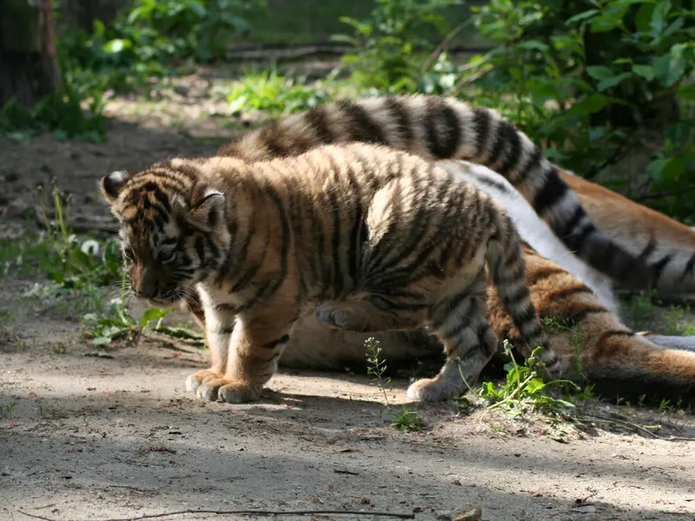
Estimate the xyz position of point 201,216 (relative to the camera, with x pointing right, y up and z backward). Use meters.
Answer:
(-0.54, 0.16, -7.36)

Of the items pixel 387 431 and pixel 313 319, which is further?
pixel 313 319

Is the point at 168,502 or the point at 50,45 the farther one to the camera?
the point at 50,45

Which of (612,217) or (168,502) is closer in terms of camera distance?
(168,502)

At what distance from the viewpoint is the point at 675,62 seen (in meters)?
11.6

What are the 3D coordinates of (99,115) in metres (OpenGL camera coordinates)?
(-2.23, 1.30, -18.08)

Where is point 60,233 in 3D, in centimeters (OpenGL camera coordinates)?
(-176, 17, -1229)

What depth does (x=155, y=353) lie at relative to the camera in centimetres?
915

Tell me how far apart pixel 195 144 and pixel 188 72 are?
608 centimetres

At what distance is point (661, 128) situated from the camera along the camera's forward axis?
49.9 feet

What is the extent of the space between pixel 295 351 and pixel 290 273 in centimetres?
143

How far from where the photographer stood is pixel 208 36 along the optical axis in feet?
82.5

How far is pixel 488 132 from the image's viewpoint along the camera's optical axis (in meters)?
9.28

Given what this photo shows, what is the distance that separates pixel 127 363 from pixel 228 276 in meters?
1.18

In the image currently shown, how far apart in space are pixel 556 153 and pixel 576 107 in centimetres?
51

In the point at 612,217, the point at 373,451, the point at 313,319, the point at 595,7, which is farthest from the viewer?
the point at 595,7

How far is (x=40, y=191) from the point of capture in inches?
539

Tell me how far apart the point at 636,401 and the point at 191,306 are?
202 centimetres

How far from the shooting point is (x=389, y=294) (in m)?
8.11

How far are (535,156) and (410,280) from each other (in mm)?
1847

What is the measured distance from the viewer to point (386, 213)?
26.5 feet

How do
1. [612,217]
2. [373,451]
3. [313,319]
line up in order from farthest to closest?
[612,217]
[313,319]
[373,451]

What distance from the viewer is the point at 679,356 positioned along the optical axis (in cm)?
843
